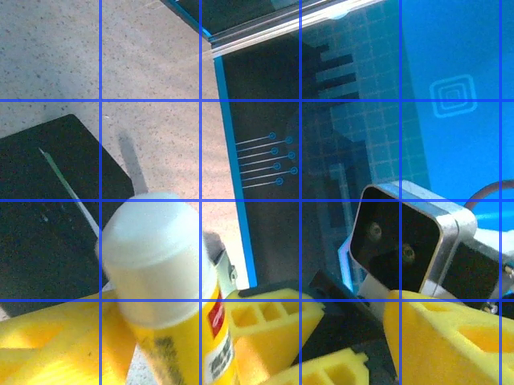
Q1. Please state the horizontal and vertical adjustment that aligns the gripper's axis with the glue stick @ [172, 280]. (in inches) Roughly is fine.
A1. left 1 in, then up 1 in

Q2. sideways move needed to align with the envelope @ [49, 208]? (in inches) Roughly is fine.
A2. left 8 in

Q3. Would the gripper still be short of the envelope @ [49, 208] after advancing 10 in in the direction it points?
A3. no

